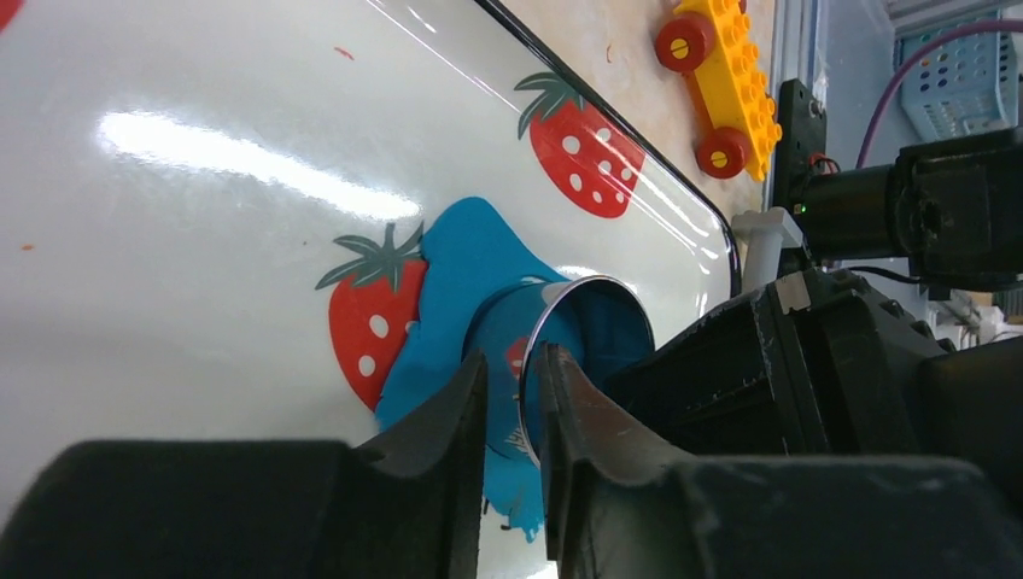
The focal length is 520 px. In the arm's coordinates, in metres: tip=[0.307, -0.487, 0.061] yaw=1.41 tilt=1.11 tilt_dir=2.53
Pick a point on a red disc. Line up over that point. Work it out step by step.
Red disc: pixel (683, 45)
Going straight down, the gripper lands at: (451, 352)
Offset right in the picture ≈ 0.129 m
Offset up in the picture ≈ 0.150 m
Picture right, in the arm's axes = (cos(yaw), sin(yaw)) = (cos(1.41), sin(1.41)) = (0.160, 0.987)
Picture up, in the arm's axes = (-sin(yaw), cos(yaw)) = (-0.987, 0.160)
Move = offset right * picture right + offset up * picture up = 0.129 * (0.160, 0.987) + 0.150 * (-0.987, 0.160) = (-0.127, 0.151) m
Goal = tip + move = (0.307, -0.487) + (-0.127, 0.151) = (0.180, -0.336) m
Length of the move = sqrt((-0.127)^2 + 0.151^2) = 0.197 m
Already lined up (within 0.02 m)? 0.197 >= 0.02, so no
